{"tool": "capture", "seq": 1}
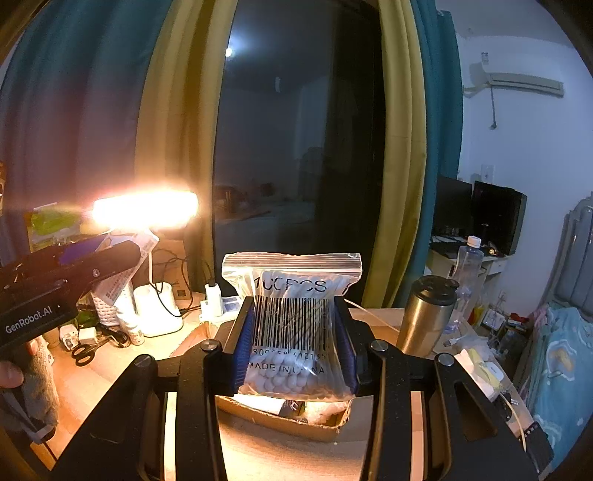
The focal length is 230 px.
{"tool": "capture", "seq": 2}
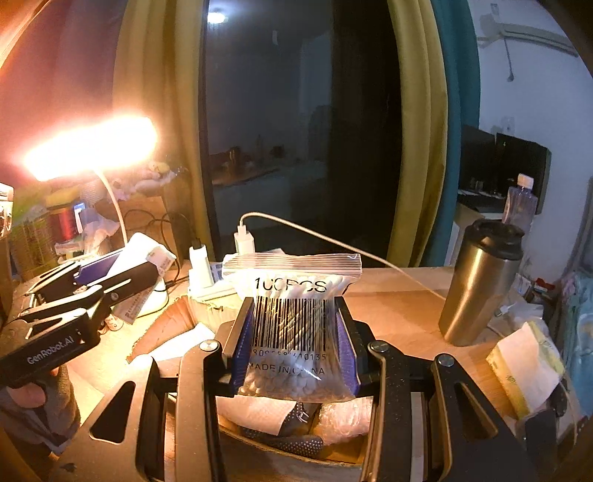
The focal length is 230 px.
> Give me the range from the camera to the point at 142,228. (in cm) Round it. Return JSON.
{"value_cm": 36}
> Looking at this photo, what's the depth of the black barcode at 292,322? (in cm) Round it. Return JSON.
{"value_cm": 11}
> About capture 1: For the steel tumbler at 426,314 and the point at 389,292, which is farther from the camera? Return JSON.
{"value": "point at 389,292"}
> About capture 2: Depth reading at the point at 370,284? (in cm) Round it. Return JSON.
{"value_cm": 39}
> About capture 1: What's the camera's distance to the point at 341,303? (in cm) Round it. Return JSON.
{"value_cm": 11}
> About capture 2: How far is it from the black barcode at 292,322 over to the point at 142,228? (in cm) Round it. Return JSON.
{"value_cm": 38}
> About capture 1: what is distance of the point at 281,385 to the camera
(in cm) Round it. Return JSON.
{"value_cm": 8}
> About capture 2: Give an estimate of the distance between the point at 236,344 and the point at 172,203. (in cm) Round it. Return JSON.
{"value_cm": 41}
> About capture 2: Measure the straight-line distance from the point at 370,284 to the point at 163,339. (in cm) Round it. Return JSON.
{"value_cm": 34}
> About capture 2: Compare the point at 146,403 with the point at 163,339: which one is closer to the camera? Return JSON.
{"value": "point at 146,403"}
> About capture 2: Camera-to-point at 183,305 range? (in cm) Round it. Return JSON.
{"value_cm": 27}
